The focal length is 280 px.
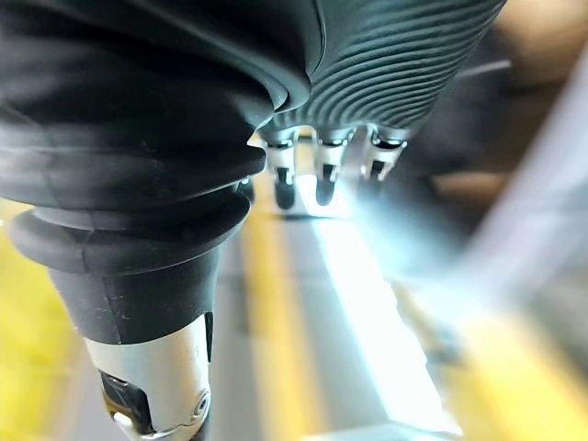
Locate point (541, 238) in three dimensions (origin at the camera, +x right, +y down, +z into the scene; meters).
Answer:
(0.286, 0.008, 0.311)

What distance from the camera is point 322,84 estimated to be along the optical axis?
0.088m

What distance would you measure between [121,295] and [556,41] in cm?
33.6

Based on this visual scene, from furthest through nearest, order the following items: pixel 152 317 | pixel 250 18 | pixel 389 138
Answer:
1. pixel 389 138
2. pixel 152 317
3. pixel 250 18

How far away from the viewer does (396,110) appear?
0.103 metres

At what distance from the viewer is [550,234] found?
30.7cm

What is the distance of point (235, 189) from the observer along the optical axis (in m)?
0.079

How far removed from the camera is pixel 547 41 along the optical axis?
220 mm

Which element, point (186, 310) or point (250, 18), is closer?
point (250, 18)

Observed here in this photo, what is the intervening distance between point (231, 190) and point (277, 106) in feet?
0.082

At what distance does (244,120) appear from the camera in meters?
0.063

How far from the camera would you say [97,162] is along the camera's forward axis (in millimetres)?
50

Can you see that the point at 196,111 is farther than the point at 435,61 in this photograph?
No

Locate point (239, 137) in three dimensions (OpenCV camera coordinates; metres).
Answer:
(-0.011, -0.022, 0.065)

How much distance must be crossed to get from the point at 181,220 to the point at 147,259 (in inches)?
0.44

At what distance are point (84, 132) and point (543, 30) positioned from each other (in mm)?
331

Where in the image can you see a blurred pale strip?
(367, 313)

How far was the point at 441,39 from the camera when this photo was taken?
0.237 feet
